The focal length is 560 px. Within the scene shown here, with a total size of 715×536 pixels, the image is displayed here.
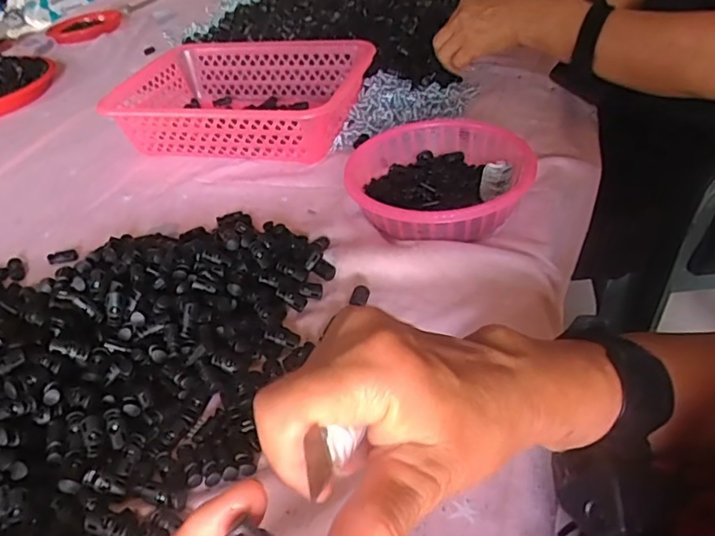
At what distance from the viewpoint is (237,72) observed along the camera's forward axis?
762 millimetres

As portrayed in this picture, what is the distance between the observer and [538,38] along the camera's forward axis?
2.123 feet

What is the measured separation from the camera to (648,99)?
2.018 feet

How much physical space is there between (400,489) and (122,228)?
18.95 inches

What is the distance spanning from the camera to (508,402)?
232mm

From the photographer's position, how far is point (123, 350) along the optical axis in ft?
1.361

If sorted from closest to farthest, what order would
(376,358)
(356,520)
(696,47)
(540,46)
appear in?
(356,520)
(376,358)
(696,47)
(540,46)

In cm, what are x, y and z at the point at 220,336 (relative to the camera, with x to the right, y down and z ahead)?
(-10.5, 5.2, 42.4)

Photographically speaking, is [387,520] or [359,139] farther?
[359,139]

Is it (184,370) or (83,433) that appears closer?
(83,433)

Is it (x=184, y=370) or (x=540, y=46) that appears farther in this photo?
(x=540, y=46)

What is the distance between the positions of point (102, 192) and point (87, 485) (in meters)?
0.390

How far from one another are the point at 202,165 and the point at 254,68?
7.18 inches

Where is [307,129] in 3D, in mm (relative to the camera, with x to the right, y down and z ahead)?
(-53, -146, 594)

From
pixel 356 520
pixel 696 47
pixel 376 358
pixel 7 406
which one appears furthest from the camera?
pixel 696 47

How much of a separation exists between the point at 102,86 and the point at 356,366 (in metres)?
0.868

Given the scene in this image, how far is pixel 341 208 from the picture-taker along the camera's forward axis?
55.2 centimetres

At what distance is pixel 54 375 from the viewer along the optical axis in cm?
38.0

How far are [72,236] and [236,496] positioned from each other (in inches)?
18.92

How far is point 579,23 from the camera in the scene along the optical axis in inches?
24.80

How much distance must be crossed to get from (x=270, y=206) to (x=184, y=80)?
309mm

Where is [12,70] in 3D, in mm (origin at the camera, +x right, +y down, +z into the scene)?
(-554, -317, 880)

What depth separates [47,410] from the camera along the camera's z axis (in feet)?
1.220
